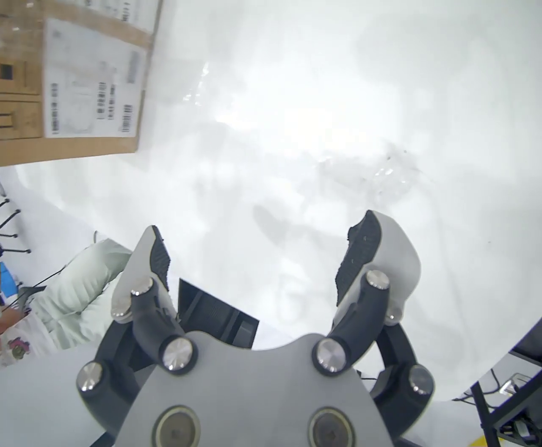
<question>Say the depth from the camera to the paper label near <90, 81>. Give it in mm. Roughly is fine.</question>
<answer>Approximately 172 mm</answer>
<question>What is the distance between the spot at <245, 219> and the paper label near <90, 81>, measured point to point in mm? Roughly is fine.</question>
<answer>Approximately 198 mm</answer>
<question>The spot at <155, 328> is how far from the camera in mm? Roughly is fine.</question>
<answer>Approximately 65 mm</answer>
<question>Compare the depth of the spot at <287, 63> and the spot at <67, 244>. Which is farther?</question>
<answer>The spot at <67, 244></answer>
